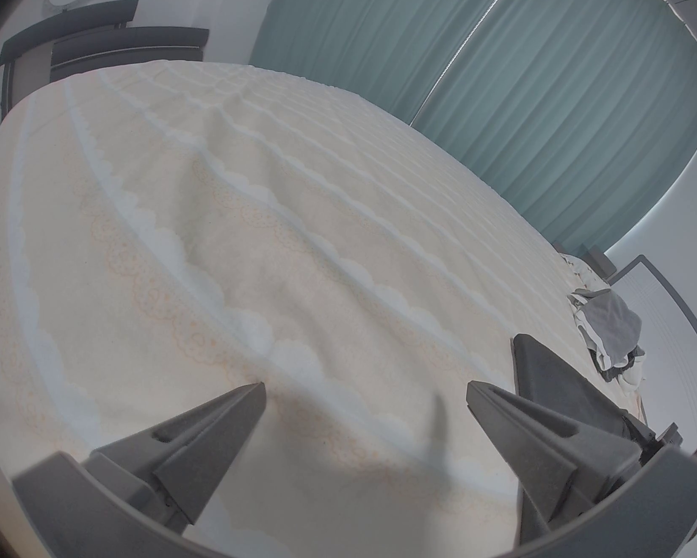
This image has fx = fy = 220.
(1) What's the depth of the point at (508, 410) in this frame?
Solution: 2 in, roughly.
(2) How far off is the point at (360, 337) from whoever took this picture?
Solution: Estimated at 5 in.
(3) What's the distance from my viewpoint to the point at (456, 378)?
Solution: Depth: 5 in.
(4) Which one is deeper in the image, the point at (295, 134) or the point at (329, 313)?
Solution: The point at (295, 134) is further.
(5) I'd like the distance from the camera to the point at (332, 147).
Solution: Its depth is about 11 in.
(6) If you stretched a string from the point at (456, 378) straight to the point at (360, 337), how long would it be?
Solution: Approximately 3 in.
